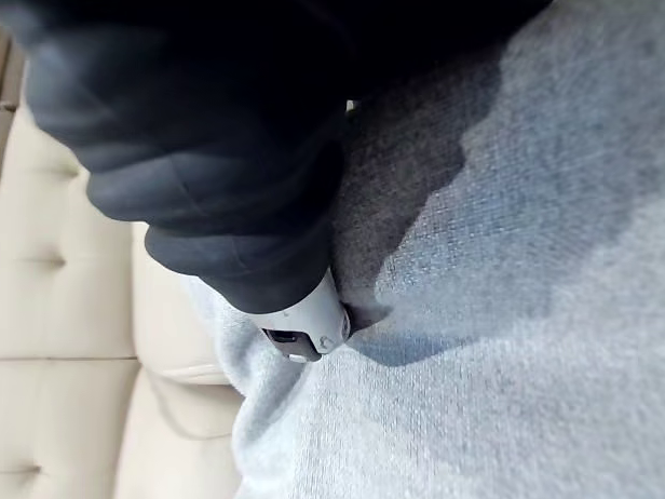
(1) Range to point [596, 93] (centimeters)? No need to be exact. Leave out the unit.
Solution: 7
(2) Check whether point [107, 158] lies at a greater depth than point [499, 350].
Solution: no
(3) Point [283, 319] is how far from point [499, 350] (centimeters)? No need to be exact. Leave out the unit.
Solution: 6
